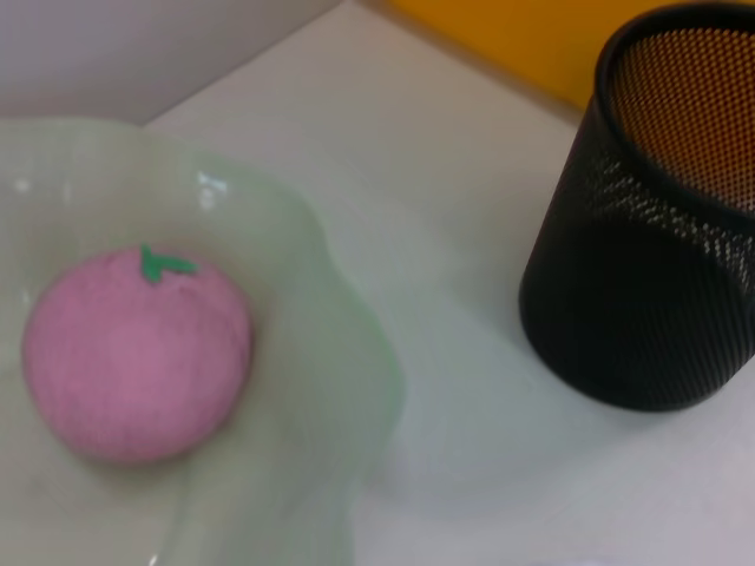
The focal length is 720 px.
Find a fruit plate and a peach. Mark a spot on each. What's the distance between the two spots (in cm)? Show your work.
Fruit plate: at (214, 190), depth ≈ 23.7 cm
Peach: at (136, 351), depth ≈ 19.1 cm
Gap across the image ≈ 5.0 cm
Depth gap = 23.7 − 19.1 = 4.6 cm
Total distance = √(gap across the image² + depth gap²) = √(5.0² + 4.6²) = 6.8 cm
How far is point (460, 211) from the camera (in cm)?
29.3
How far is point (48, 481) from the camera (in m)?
0.226
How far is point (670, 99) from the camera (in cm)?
22.6
